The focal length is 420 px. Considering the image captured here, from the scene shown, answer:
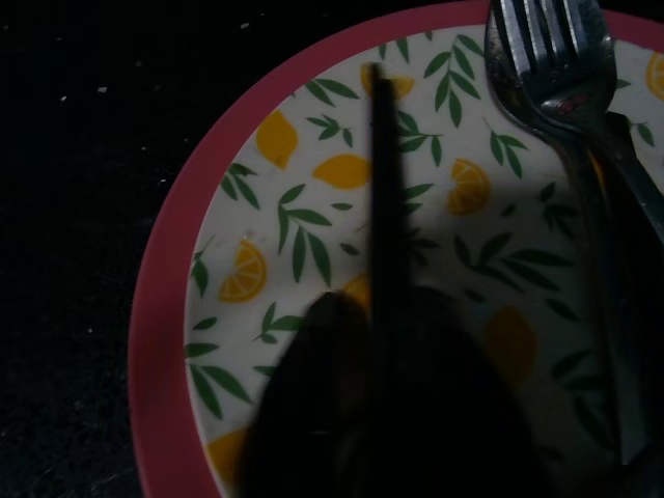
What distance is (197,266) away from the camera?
119 mm

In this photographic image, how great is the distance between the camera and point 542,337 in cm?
11.1

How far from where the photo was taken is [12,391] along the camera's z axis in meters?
0.123

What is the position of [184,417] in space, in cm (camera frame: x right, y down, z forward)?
(-3.7, 4.2, 10.3)

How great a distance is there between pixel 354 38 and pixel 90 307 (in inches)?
5.08

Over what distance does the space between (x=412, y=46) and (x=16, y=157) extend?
15.5cm

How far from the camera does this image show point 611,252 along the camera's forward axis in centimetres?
11.4

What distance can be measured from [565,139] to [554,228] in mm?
31

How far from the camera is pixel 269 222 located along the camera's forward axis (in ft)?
0.418

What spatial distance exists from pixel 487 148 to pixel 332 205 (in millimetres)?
55

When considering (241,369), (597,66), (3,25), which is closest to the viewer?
(241,369)

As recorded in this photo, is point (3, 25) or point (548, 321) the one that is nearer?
point (548, 321)

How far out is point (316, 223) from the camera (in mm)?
129

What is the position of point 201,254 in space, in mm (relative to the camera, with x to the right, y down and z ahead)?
(-39, 2, 120)

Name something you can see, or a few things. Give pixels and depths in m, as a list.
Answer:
- fork (550, 62): 0.139 m
- thin black stick (381, 187): 0.133 m

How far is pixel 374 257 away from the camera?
0.121m

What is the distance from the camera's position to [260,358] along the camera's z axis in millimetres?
112

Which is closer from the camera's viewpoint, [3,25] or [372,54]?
[372,54]
